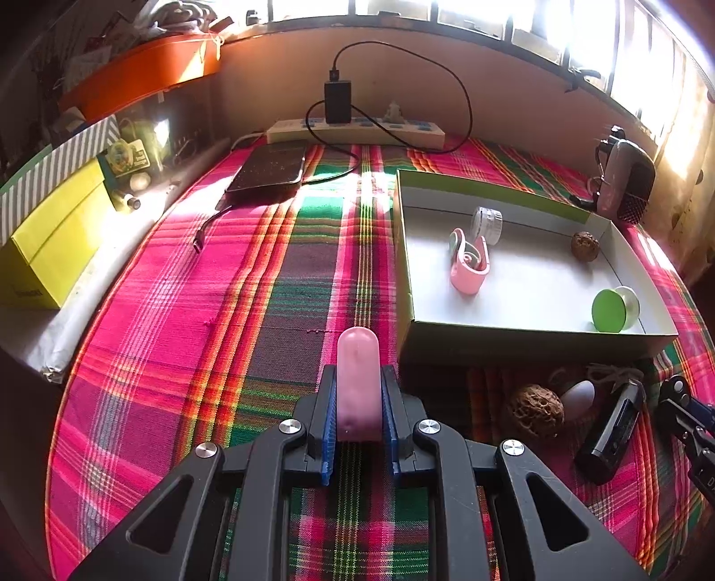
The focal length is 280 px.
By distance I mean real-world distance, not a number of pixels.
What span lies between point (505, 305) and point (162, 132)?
445mm

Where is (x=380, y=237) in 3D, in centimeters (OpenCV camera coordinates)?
(1.7, -4.8, 19.5)

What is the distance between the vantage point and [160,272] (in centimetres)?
17.3

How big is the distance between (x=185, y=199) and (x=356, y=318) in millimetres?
236

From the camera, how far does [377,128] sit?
32.0 cm

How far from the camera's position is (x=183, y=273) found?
17.3 cm

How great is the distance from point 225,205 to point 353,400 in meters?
0.22

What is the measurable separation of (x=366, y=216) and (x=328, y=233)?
35 mm

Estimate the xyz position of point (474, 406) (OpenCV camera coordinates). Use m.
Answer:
(0.057, 0.050, 0.118)

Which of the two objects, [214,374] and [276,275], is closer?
[214,374]

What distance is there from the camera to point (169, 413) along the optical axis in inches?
4.32

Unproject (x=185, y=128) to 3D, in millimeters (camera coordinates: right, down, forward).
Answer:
(-267, -273, 301)

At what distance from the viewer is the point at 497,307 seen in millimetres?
155

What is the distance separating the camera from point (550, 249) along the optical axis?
0.20 metres

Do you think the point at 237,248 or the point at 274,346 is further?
the point at 237,248

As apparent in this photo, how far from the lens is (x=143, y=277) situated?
0.557ft

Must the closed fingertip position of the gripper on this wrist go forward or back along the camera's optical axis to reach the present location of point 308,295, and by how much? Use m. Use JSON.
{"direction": "forward", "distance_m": 0.030}

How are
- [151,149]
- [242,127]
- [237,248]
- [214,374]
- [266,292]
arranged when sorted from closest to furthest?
1. [214,374]
2. [266,292]
3. [237,248]
4. [151,149]
5. [242,127]

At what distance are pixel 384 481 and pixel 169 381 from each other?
0.12 meters

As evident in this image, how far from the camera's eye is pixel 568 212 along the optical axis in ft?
0.64

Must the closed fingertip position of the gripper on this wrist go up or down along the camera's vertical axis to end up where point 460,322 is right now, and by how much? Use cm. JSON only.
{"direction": "up", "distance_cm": 2.4}

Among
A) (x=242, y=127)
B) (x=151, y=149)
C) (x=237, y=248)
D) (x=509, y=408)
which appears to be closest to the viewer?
(x=509, y=408)

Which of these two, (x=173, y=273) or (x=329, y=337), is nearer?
(x=329, y=337)

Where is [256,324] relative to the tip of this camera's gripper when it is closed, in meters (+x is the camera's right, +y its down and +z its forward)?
(-0.056, -0.023, 0.017)

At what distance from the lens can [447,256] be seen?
18.2cm

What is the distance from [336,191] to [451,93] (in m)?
0.34

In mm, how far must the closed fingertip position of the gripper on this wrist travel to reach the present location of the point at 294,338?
39
